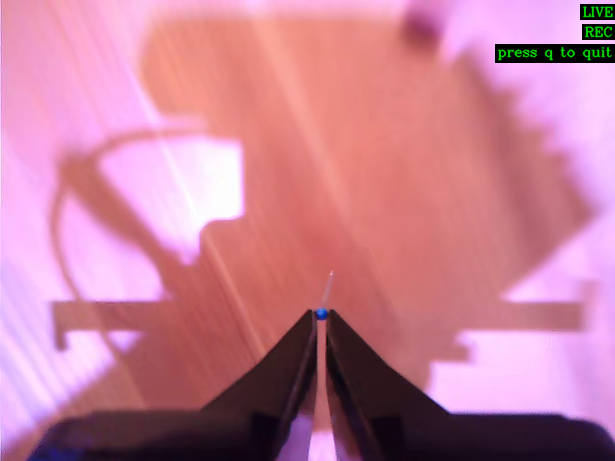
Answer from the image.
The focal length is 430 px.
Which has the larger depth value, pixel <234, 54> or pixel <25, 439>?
Probably pixel <25, 439>.
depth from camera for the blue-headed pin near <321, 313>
12.7 centimeters from the camera.
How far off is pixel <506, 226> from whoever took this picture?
It's roughly 14.7 centimeters from the lens.
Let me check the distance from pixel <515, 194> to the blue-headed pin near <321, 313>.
Somewhere around 7.6 centimeters.
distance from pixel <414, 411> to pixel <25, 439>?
Just about 15.6 centimeters.
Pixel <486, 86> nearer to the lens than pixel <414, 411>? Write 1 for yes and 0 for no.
0
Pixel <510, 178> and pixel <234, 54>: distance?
They're about 9.8 centimeters apart.
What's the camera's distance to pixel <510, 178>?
14.4 centimeters.
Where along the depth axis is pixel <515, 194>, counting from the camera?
Depth: 14.5 centimeters.
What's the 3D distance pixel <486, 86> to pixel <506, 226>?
Roughly 4.6 centimeters.
